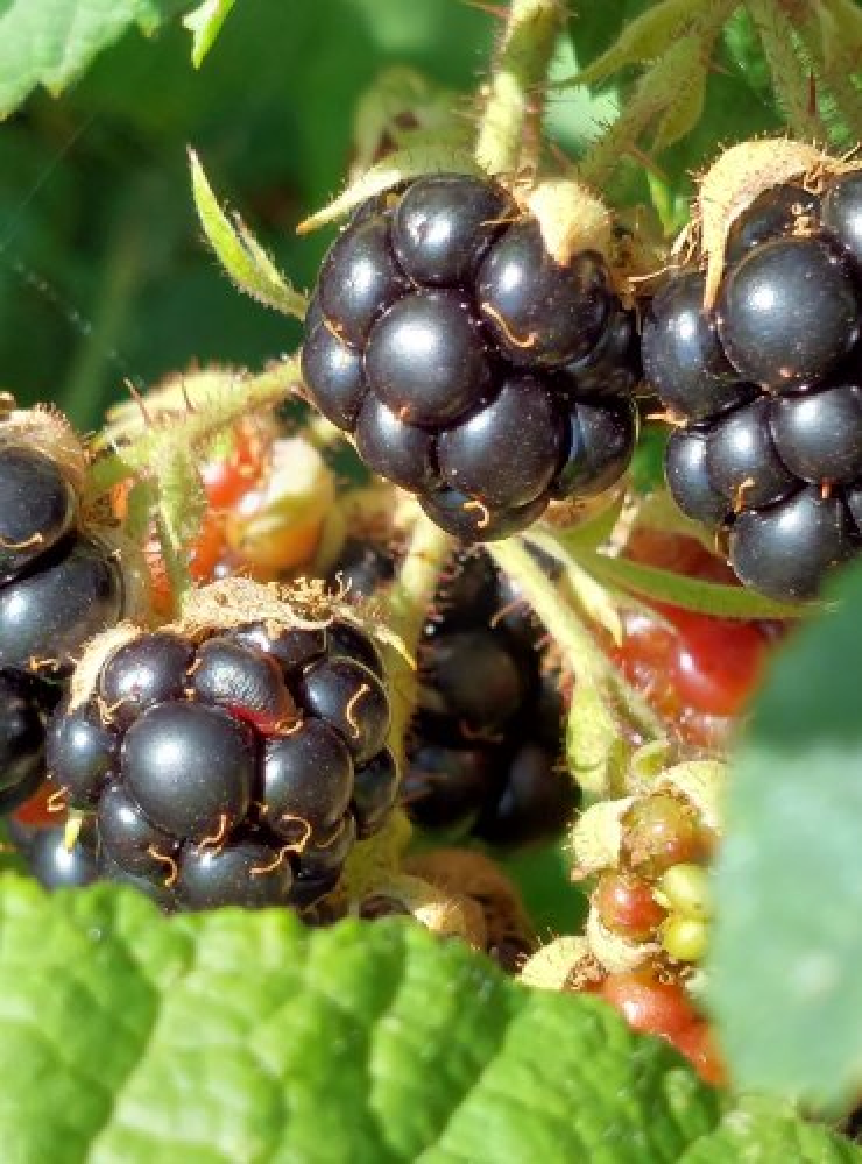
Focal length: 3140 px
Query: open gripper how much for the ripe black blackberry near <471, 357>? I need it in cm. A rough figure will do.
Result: 2 cm
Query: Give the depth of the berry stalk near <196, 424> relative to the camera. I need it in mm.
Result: 175 mm
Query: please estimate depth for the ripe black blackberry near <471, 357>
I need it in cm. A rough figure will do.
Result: 15 cm
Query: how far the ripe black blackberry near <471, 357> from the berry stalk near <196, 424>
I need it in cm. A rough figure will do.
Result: 3 cm
